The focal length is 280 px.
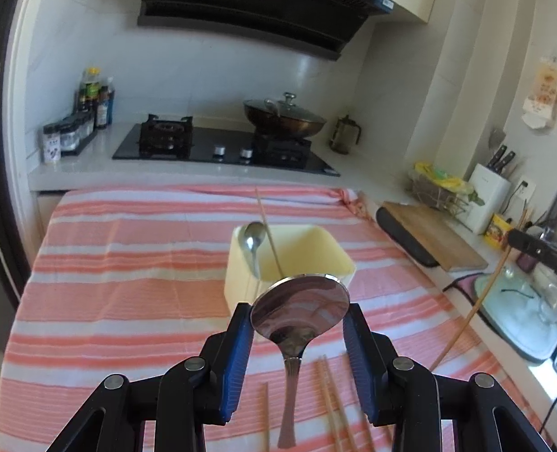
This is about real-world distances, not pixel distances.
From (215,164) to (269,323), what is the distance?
73.2 centimetres

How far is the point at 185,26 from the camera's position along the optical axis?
0.838 metres

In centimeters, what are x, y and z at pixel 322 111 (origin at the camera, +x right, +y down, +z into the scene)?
(21.3, -57.6, 130.1)

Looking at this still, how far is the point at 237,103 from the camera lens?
1.168 m

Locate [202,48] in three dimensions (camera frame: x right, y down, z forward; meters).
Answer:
(-0.330, -0.753, 0.975)

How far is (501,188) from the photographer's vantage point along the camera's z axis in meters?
0.780

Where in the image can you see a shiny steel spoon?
[299, 308]

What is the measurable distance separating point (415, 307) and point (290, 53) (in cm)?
114.4

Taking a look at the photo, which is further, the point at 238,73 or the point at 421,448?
the point at 238,73

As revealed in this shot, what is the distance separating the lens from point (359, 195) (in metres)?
0.894

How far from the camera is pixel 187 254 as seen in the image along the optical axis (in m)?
0.508

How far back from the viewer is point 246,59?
1.064m

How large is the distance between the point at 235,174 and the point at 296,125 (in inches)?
11.86

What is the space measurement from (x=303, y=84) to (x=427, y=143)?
629 millimetres

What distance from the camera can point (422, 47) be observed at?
84.3 centimetres

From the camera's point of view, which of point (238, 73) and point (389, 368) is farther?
point (238, 73)

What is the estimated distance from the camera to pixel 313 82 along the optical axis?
120.4 centimetres

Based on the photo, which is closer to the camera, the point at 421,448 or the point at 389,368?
the point at 421,448
